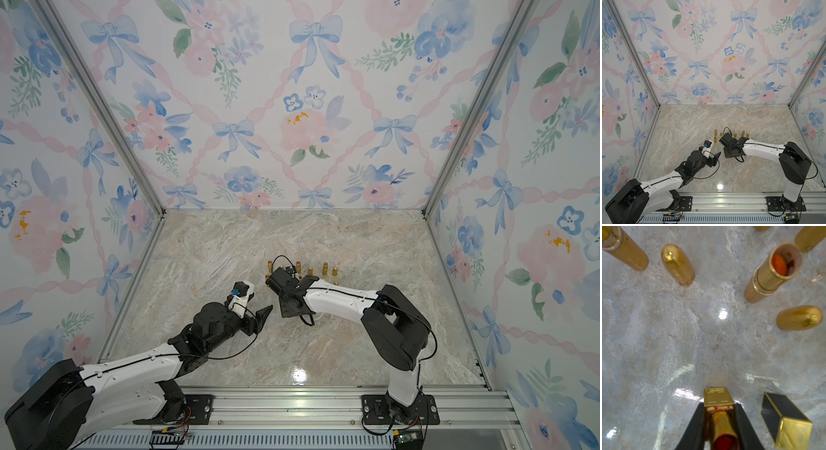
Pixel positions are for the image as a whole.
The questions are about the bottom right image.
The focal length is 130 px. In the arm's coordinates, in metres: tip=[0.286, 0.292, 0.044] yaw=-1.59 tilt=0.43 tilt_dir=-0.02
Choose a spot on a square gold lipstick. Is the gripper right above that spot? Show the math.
Square gold lipstick: at (718, 419)
Where the gripper would land: (722, 409)
Gap right in the picture ≈ -0.002 m
Gap up in the picture ≈ 0.008 m (as if seen from straight overhead; perspective puts the point's pixel below the landing spot)
Picture right, in the arm's axes = (cos(yaw), sin(yaw)) = (cos(-1.59), sin(-1.59)) = (-0.019, -1.000)
Picture up, in the arm's axes = (-sin(yaw), cos(yaw)) = (1.000, -0.019)
Move = gap right × picture right + gap up × picture up = -0.002 × (-0.019, -1.000) + 0.008 × (1.000, -0.019) = (0.008, 0.002) m
Target = tip + move = (0.286, 0.292) + (0.008, 0.002) = (0.294, 0.294) m
Distance to move = √(0.008² + 0.002²) = 0.008 m
Lined up (within 0.02 m)? 0.008 < 0.02, so yes
